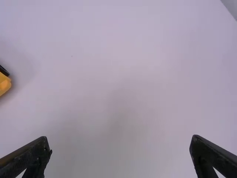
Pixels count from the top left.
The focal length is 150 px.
Q1. Identify whether the yellow vehicle seen at 4,84 is left or right of the gripper in the image.
A1. Left.

Q2. How far ahead of the fingertips is the yellow vehicle seen at 4,84, measured along the gripper's pointing direction? (Unit: m)
A2. 0.056 metres.

Q3. What up/down adjustment of the end effector, in its own frame, centers it on the yellow vehicle seen at 4,84? (Unit: m)
A3. Up by 0.017 metres.

